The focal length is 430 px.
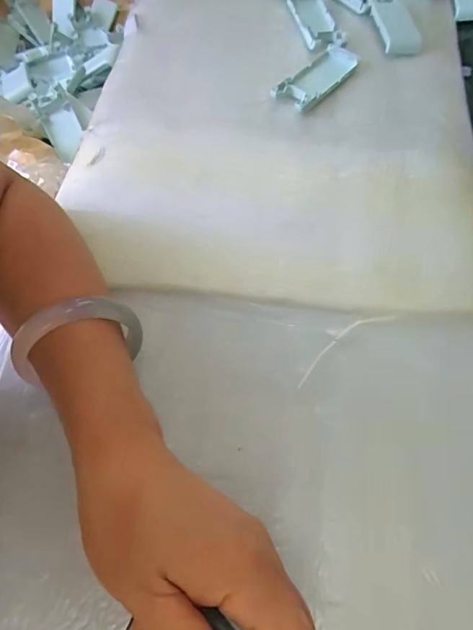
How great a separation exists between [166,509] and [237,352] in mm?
143

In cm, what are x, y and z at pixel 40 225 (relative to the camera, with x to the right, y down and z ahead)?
(-12.3, -5.6, 27.1)

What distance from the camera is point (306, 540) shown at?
25.2 centimetres

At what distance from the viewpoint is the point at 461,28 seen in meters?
0.50

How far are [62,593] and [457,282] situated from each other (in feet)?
1.04

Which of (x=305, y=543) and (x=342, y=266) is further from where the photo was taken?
(x=342, y=266)

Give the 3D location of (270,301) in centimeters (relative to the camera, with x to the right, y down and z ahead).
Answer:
(2.5, -1.0, 31.6)

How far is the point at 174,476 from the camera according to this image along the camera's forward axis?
0.19 meters

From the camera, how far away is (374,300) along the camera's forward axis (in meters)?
0.31

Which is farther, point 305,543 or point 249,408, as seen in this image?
point 249,408

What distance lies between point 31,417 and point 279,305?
182 millimetres

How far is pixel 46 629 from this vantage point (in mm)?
226

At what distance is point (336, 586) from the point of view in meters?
0.24

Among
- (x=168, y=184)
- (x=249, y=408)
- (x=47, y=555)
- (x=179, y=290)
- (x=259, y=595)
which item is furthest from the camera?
(x=168, y=184)

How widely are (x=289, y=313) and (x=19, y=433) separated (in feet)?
0.64

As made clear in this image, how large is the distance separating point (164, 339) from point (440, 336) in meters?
0.19

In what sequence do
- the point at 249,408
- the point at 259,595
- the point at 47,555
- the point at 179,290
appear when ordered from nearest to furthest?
the point at 259,595 < the point at 47,555 < the point at 249,408 < the point at 179,290

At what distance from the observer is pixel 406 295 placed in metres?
0.31

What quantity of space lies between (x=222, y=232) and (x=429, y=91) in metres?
0.25

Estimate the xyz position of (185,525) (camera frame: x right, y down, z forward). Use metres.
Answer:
(-0.020, 0.084, 0.172)

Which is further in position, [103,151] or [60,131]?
[60,131]

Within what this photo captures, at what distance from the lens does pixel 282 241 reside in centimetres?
33.6

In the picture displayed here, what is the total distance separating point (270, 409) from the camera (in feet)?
0.94
